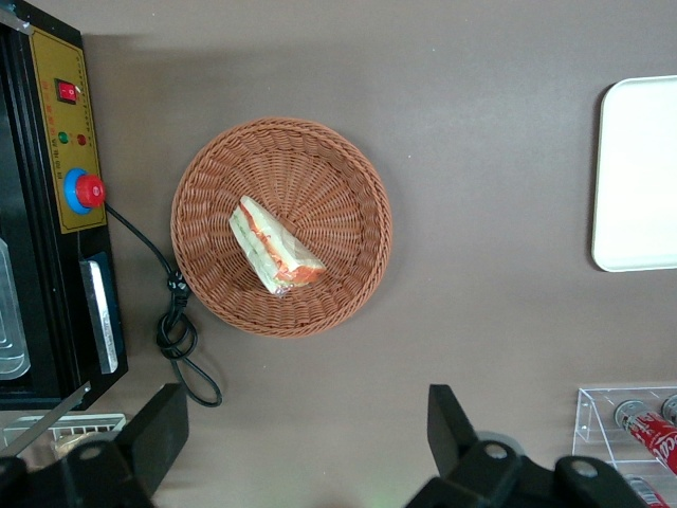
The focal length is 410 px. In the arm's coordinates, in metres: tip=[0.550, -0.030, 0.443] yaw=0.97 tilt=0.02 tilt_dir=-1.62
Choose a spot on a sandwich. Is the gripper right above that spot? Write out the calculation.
Sandwich: pixel (275, 247)
Going straight down, the gripper lands at: (336, 243)
Error right in the image: about -0.072 m
Error up in the image: about 0.009 m
Image right, in the arm's axes = (cos(yaw), sin(yaw)) = (cos(0.97), sin(0.97)) = (0.565, 0.825)
Image up, in the arm's axes = (-sin(yaw), cos(yaw)) = (-0.825, 0.565)
Move = error right * image right + error up * image up = -0.072 * (0.565, 0.825) + 0.009 * (-0.825, 0.565) = (-0.048, -0.054) m
Target = tip + move = (0.550, -0.030) + (-0.048, -0.054) = (0.502, -0.084) m
Distance to move = sqrt((-0.048)^2 + (-0.054)^2) = 0.072 m
Lined up (within 0.02 m)? 0.072 >= 0.02, so no
